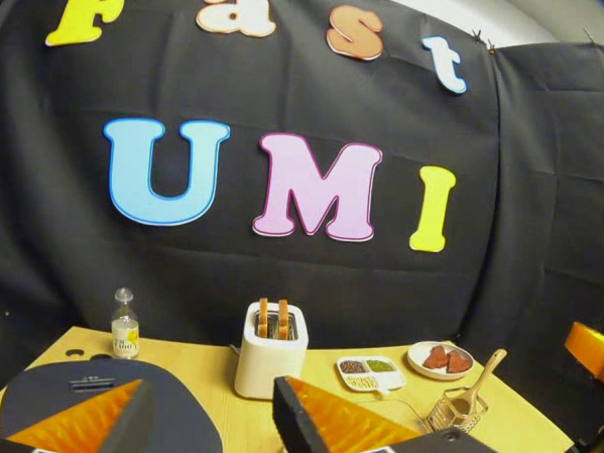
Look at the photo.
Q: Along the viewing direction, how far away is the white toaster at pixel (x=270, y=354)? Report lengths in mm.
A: 540 millimetres.
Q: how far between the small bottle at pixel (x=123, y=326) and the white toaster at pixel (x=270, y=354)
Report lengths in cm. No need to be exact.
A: 32 centimetres.
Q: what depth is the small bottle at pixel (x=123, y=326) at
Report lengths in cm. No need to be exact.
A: 57 centimetres.
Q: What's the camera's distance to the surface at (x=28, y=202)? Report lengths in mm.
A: 608 millimetres.
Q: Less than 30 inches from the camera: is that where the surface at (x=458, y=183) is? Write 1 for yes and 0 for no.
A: 0
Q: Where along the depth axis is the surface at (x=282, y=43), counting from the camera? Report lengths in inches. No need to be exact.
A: 32 inches.
